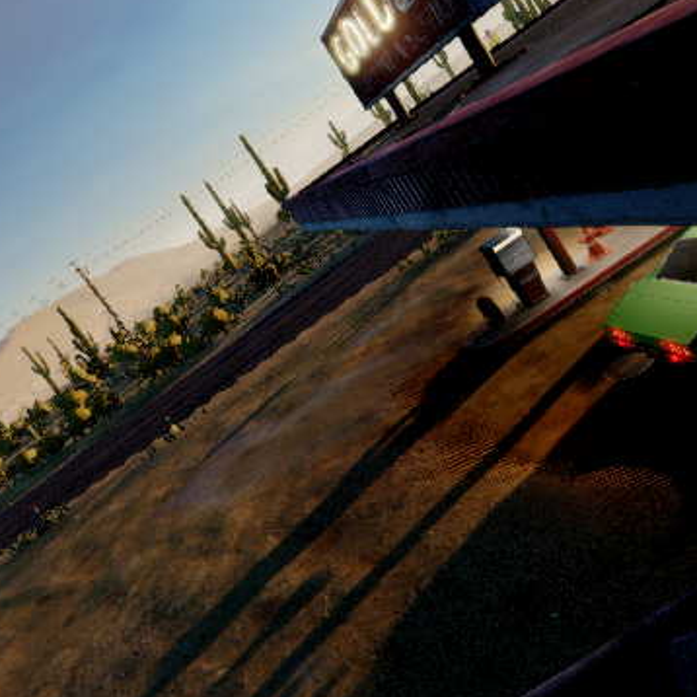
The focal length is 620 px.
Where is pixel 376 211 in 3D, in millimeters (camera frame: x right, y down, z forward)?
(271, -1584, 7417)

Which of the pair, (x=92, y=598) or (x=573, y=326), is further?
(x=92, y=598)

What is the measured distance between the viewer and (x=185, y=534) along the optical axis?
14178 mm

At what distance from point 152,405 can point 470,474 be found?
23477mm

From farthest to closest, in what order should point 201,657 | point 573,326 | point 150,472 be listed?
1. point 150,472
2. point 573,326
3. point 201,657

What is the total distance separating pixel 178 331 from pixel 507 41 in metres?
38.4

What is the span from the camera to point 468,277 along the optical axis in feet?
59.2

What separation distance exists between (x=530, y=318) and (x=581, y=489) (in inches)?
214

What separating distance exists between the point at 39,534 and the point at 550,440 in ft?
64.9

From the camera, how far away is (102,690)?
10356mm

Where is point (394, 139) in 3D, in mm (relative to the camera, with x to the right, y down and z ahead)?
(597, -3070, 9478)

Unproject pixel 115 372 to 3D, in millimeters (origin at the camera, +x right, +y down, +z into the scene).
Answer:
(-22634, 2388, 57370)

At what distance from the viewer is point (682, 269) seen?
355 inches

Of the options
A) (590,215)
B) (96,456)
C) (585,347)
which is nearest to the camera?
(590,215)

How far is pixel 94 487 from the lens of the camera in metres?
22.9

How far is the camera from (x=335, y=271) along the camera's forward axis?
3054 cm

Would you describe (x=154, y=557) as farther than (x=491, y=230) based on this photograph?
No

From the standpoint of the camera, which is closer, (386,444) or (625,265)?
(386,444)

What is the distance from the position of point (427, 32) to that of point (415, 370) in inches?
310

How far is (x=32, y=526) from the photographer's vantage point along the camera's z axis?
77.2 feet

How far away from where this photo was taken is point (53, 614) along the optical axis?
1481cm

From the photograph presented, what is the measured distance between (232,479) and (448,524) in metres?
7.75

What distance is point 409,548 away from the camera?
357 inches
